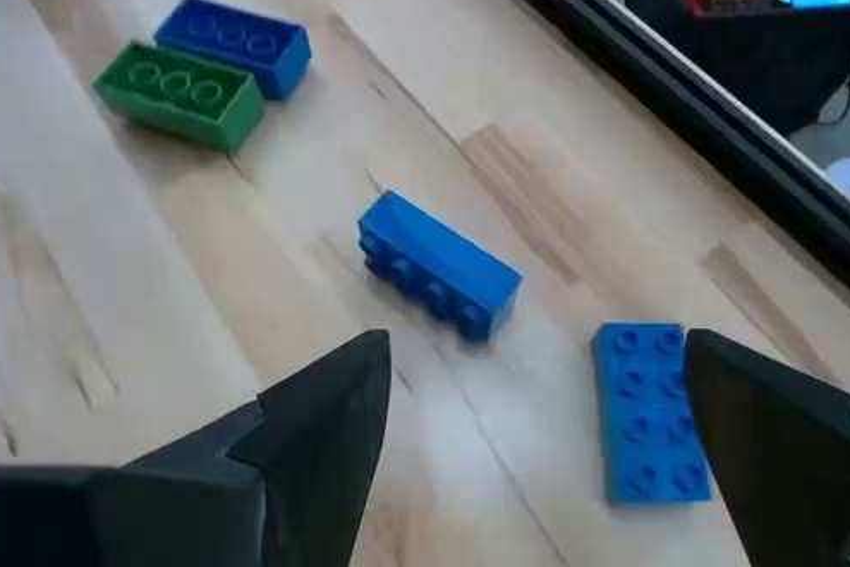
(1) If this photo were flipped top-to-bottom, on which side of centre would the green brick at pixel (186, 95) be: right or left? Answer in JSON.
Solution: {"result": "left"}
(2) Which direction would be a mistaken instruction for sliding from the green brick at pixel (186, 95) over to the blue brick at pixel (655, 461) in this image, right or left? Answer in JSON.
Solution: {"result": "left"}
(3) Between the claim that the blue brick at pixel (655, 461) is further left than the blue block at pixel (445, 274) and the claim that the blue block at pixel (445, 274) is further left than the blue brick at pixel (655, 461), which is mistaken, the first claim or the second claim? Answer in JSON.
Solution: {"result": "the first claim"}
(4) If a loop walks image rows from top to bottom, which of the blue brick at pixel (655, 461) or the green brick at pixel (186, 95) does it hit last? Answer in JSON.
Solution: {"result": "the blue brick"}
